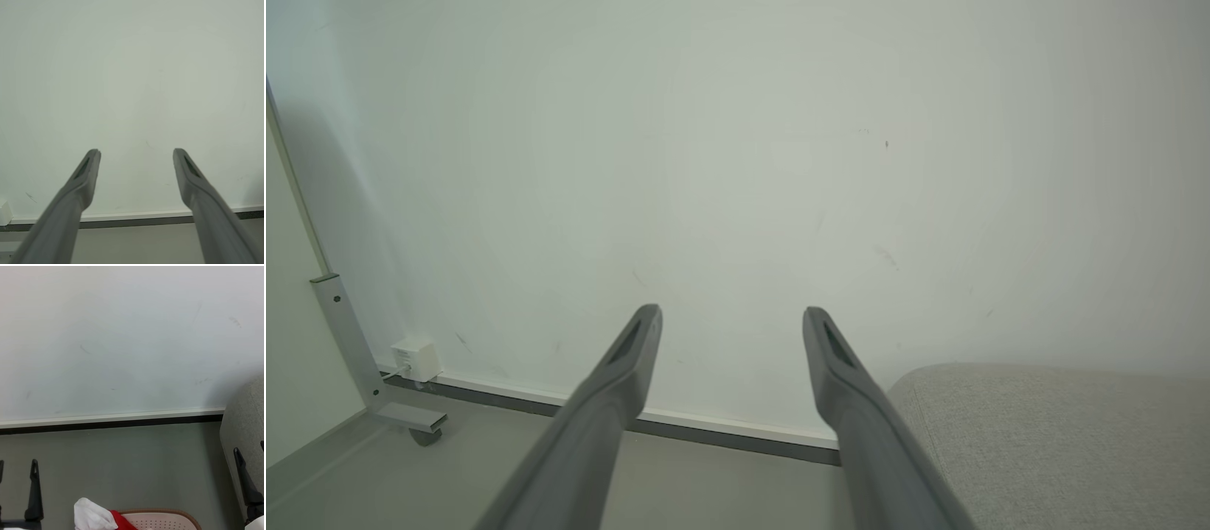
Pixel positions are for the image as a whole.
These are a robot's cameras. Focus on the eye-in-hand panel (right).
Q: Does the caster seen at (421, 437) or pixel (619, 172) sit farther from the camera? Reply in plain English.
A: Of the caster seen at (421, 437) and pixel (619, 172), the camera is farther from the caster seen at (421, 437).
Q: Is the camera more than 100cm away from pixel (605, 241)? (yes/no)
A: No
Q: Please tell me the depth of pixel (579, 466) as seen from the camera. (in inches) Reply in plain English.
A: Pixel (579, 466) has a depth from the camera of 2.6in.
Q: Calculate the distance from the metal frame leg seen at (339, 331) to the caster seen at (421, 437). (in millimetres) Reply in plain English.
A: A straight line from the metal frame leg seen at (339, 331) to the caster seen at (421, 437) would be 264mm long.
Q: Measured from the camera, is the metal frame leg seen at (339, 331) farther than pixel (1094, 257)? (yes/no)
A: Yes
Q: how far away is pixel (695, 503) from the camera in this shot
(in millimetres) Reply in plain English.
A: Pixel (695, 503) is at a depth of 643mm.
